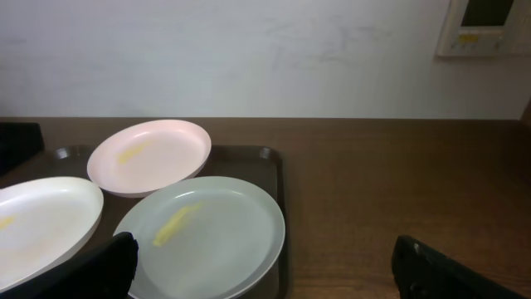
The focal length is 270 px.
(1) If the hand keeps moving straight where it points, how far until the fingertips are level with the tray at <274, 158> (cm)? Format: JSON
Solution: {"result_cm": 34.3}
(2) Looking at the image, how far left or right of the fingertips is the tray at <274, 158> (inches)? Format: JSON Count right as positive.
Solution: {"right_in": 0.7}
